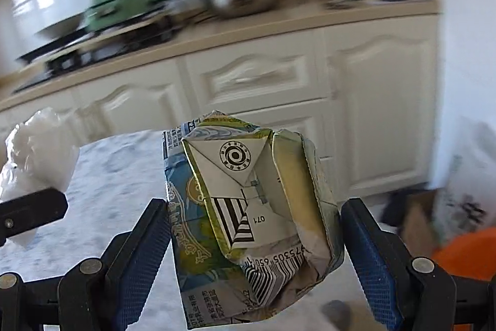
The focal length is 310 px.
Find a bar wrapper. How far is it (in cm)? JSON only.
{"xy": [256, 236], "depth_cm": 9.3}
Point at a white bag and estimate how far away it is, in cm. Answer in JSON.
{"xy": [486, 188], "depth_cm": 55.1}
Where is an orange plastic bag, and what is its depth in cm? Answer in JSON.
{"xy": [481, 254], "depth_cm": 44.6}
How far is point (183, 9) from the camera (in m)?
1.213
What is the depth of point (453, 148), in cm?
71.3
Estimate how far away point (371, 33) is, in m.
0.828
